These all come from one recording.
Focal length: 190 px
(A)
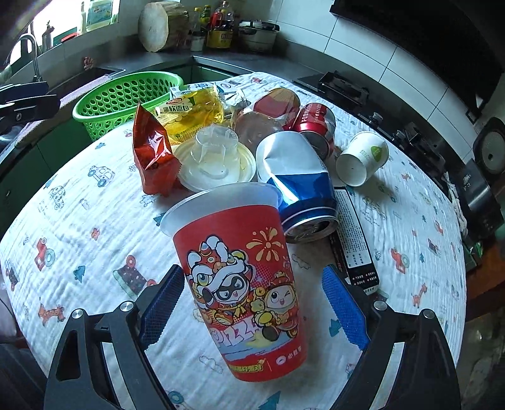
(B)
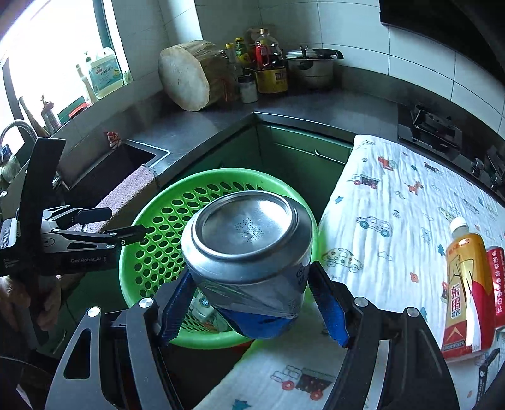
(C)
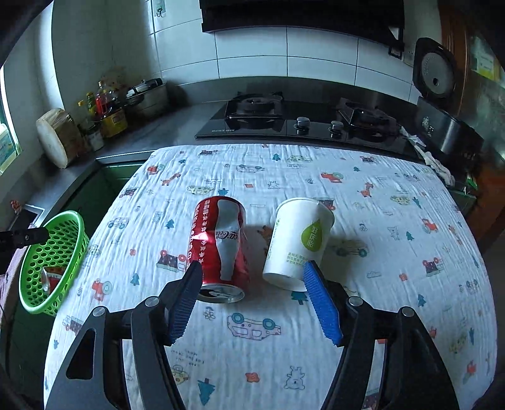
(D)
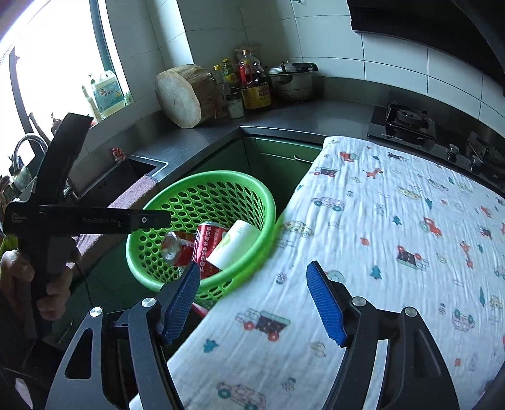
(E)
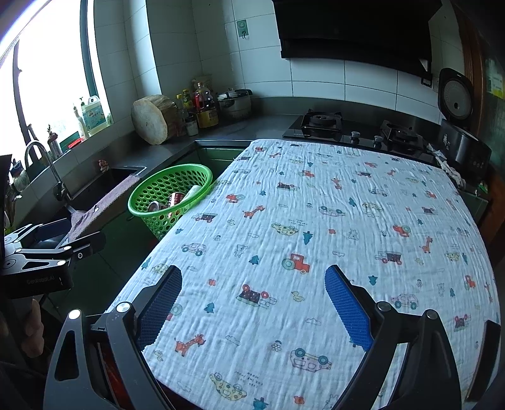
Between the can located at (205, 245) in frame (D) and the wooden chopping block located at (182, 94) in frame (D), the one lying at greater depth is the wooden chopping block.
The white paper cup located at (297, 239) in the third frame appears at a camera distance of 0.178 metres.
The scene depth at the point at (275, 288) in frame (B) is 0.080 metres.
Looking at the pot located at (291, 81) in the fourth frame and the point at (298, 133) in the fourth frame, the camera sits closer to the point at (298, 133) in the fourth frame.
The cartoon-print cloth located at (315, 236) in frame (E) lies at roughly 0.337 metres from the camera.
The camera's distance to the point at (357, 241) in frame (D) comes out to 0.229 metres.
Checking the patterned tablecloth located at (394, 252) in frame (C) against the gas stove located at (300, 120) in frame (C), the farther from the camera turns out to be the gas stove.
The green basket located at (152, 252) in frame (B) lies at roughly 0.286 metres from the camera.
